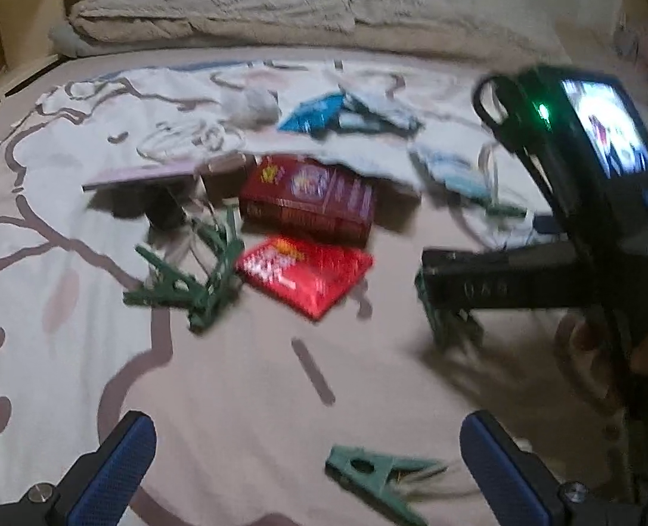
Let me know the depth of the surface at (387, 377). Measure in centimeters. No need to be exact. Roughly 17 cm.
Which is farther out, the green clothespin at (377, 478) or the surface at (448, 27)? The surface at (448, 27) lies farther out.
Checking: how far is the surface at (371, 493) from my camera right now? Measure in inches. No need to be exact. 5 in from the camera.
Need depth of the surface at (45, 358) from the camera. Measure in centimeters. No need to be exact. Estimated at 15 cm.
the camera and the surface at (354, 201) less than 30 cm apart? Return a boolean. True
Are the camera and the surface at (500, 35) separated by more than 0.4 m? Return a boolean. True
